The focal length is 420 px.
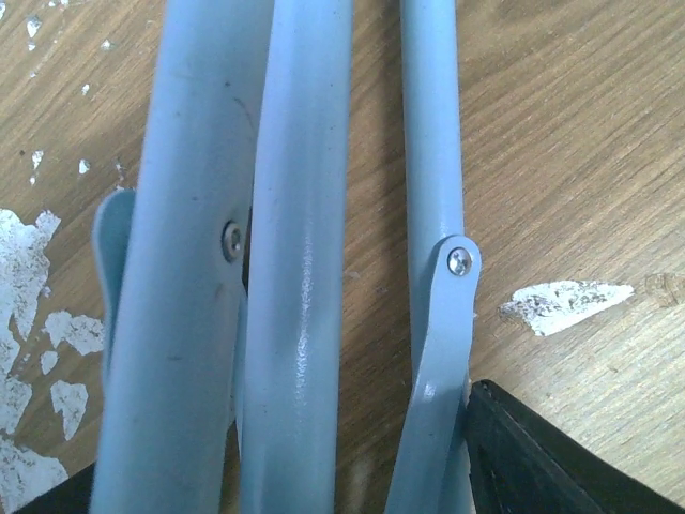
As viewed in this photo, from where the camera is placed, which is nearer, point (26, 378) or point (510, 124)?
point (510, 124)

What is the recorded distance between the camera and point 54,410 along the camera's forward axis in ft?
0.434

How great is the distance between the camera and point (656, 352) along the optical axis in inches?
3.98

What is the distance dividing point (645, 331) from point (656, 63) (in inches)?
2.59

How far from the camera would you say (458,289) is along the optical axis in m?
0.091

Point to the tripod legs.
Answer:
(299,268)

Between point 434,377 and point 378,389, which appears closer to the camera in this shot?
point 434,377

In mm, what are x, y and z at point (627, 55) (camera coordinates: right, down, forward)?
(71, -51, 103)

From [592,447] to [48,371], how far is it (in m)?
0.159

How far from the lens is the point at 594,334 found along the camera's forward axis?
0.340ft

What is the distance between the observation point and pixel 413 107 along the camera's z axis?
9.9 cm

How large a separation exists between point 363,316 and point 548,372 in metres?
0.049

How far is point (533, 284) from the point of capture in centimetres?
10.7

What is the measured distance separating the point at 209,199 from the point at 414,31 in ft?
0.251

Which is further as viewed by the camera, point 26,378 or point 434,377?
point 26,378

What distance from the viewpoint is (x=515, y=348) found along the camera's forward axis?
4.22 inches

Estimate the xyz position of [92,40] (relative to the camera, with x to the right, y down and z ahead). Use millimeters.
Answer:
(-79, -70, 132)

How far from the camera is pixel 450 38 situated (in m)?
0.100
